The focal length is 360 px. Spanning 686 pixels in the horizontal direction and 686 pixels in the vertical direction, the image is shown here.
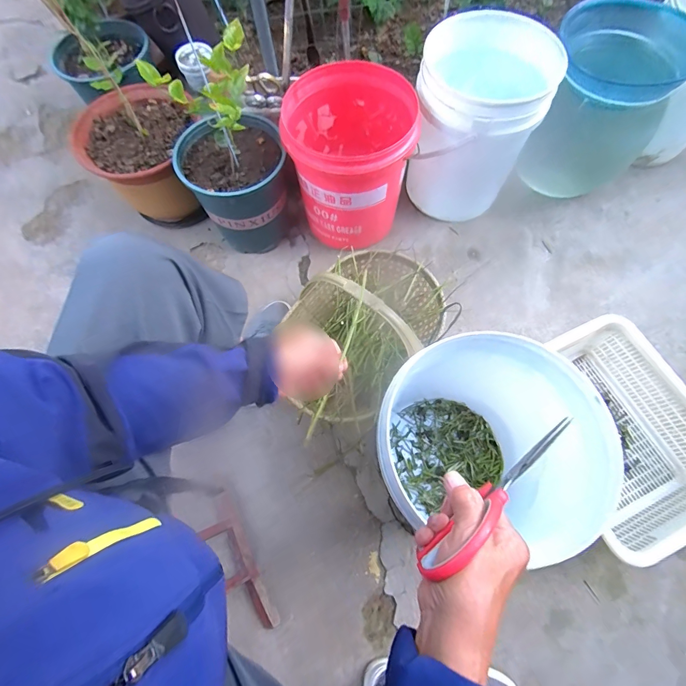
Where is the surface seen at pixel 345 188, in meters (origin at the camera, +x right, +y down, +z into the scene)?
(0.005, -0.345, 0.809)

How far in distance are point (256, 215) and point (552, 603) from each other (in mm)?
1060

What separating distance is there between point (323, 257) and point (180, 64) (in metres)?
0.67

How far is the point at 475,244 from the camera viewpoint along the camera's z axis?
103.4 cm

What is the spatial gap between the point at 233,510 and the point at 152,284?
535mm

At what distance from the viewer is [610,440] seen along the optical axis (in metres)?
0.47

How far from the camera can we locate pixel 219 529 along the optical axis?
74.8 centimetres

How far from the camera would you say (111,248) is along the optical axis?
0.44 metres

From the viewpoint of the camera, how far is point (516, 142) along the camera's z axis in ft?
2.79

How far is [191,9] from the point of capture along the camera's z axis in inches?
38.95

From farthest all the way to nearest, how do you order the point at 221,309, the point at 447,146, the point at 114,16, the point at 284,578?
the point at 114,16 → the point at 447,146 → the point at 284,578 → the point at 221,309

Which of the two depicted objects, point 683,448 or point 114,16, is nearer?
point 683,448

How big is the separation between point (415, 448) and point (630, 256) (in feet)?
2.75

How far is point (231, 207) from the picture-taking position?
0.85 metres

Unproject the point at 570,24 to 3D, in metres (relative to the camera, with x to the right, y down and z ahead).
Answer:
(0.542, -0.761, 0.864)

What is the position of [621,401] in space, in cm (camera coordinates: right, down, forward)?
(66.3, 13.9, 86.3)

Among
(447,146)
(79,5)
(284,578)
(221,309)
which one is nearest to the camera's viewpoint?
(221,309)

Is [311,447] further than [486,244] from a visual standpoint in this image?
No

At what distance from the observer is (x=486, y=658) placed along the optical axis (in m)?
0.24

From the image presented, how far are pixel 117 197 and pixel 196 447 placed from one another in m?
0.86

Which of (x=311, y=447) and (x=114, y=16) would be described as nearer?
(x=311, y=447)

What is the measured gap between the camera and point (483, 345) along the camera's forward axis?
573 millimetres

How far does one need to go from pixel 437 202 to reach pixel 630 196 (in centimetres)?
59.0
